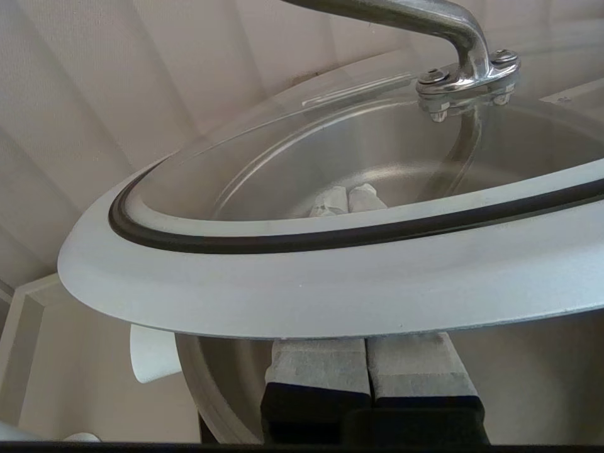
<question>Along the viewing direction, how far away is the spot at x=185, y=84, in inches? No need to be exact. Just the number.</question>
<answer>16</answer>
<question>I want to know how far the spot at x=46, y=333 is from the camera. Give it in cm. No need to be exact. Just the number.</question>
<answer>42</answer>
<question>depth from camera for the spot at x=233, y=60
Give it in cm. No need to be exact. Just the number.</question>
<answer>40</answer>
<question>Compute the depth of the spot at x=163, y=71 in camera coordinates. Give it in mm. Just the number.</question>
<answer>387</answer>
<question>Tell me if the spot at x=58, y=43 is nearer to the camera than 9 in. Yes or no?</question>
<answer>no</answer>
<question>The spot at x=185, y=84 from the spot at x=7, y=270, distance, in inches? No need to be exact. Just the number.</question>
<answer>12</answer>
